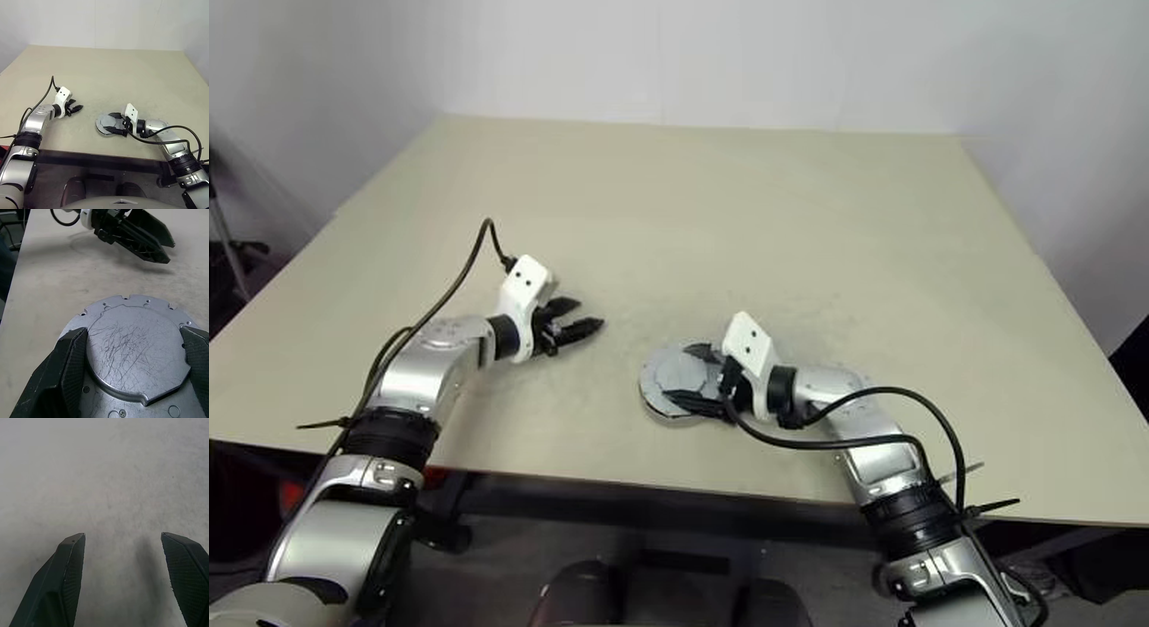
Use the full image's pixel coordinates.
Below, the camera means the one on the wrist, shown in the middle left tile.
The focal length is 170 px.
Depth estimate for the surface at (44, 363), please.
7.0 cm

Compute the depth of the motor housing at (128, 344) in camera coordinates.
9.8 cm

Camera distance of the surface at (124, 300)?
12.4 cm

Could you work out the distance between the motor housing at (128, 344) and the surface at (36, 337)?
9.5 cm

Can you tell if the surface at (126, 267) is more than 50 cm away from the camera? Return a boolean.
False

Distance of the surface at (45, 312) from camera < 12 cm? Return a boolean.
False

